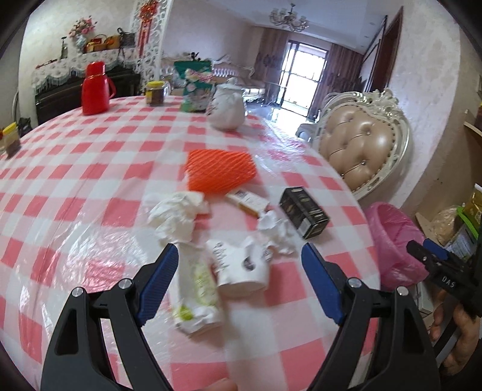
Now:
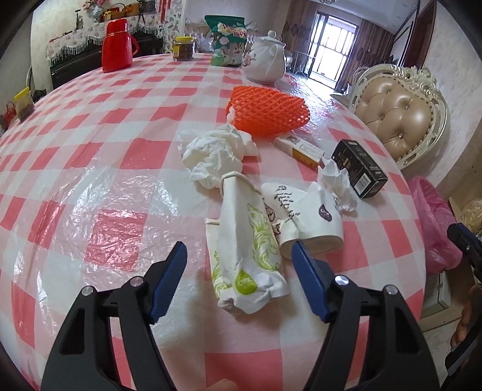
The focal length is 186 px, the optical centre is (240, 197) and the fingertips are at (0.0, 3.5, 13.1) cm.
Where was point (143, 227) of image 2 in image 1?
[122, 274]
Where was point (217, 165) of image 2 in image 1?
[172, 229]
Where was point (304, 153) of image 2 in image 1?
[249, 206]
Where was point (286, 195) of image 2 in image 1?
[221, 251]
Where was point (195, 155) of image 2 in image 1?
[155, 220]
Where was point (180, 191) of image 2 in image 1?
[148, 246]
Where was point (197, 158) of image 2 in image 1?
[157, 222]
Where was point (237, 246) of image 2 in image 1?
[179, 290]
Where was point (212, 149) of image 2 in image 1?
[167, 216]
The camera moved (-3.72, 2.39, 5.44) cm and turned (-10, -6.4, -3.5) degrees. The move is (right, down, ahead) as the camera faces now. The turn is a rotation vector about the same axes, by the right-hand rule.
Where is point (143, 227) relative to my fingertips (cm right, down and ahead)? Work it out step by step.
Match in image 1: (122, 274)
Lens distortion: too large to triangulate
Depth by eye ≈ 14.7 cm
Right of the camera ≈ -8.5 cm
Down from the camera ≈ 2.6 cm
From the fingertips = (right, down, depth) - fingertips = (-8.5, 2.6, 14.7) - (0.0, 3.5, 13.1) = (-8.5, -0.9, 1.6) cm
Between the fingers? no
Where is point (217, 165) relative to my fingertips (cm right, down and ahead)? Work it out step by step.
Match in image 1: (172, 229)
Lens distortion: too large to triangulate
Depth by eye ≈ 16.2 cm
Right of the camera = (x - centre x) · depth / focal length = (217 - 240) · 16.2 / 186 = -2.0 cm
Down from the camera = (y - centre y) · depth / focal length = (165 - 197) · 16.2 / 186 = -2.8 cm
From the fingertips = (right, down, depth) - fingertips = (-2.0, -2.8, 16.2) - (0.0, 3.5, 13.1) = (-2.0, -6.3, 3.1) cm
Between the fingers? no
